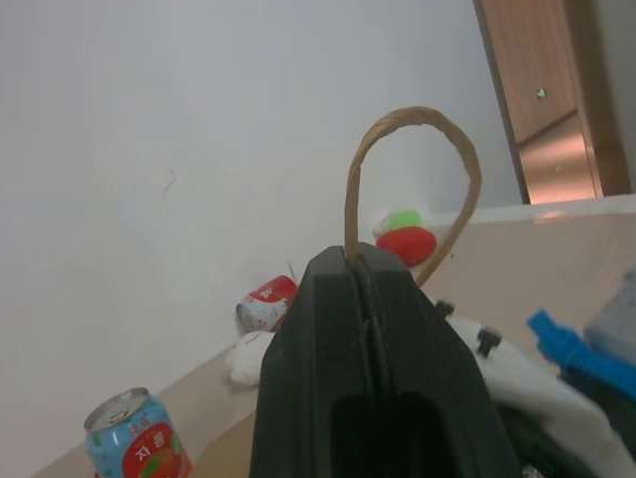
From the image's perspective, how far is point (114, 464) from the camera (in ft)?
1.04

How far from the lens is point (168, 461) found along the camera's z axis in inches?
13.23

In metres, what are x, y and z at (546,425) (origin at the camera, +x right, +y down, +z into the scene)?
(0.049, 0.040, 0.093)

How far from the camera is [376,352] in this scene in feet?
0.20

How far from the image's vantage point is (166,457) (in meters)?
0.34

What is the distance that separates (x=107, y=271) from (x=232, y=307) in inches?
6.95

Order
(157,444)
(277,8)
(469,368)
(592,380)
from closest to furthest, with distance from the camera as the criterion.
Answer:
1. (469,368)
2. (592,380)
3. (157,444)
4. (277,8)

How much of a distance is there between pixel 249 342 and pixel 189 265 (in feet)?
0.53

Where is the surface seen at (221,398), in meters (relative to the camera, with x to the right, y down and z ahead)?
(-0.108, 0.180, 0.488)

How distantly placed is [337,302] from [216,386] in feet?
1.61

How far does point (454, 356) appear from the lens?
63mm

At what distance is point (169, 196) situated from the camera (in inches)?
23.43

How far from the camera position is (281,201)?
2.343ft

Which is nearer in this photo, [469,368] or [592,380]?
[469,368]

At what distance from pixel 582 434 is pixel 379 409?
6.0 centimetres

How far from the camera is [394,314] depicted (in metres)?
0.07

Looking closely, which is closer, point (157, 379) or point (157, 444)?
point (157, 444)

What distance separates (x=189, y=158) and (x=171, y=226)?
10.6 centimetres

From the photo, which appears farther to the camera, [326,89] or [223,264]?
[326,89]

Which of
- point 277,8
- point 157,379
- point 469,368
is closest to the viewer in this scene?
point 469,368

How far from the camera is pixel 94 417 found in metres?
0.34

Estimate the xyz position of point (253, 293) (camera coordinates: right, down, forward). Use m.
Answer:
(-0.091, 0.077, 0.618)
